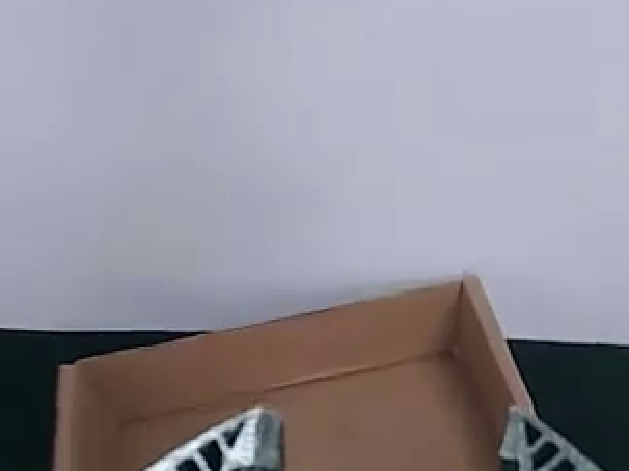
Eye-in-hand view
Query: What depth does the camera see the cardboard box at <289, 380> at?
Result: 13.9 inches, roughly.
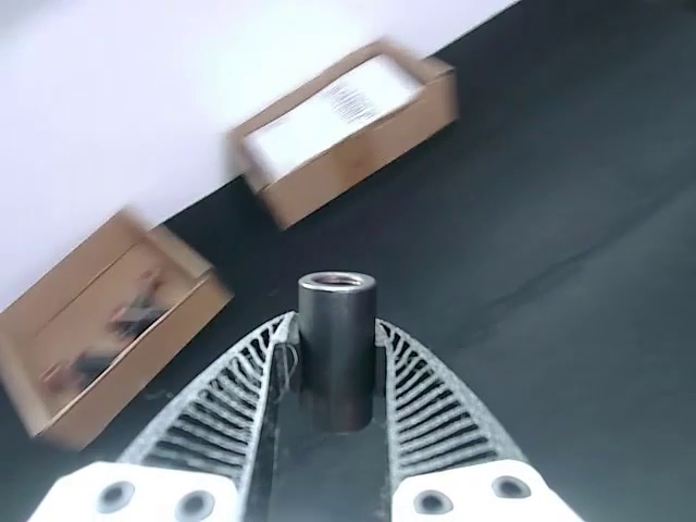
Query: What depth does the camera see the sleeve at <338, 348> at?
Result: 4.7 inches, roughly.
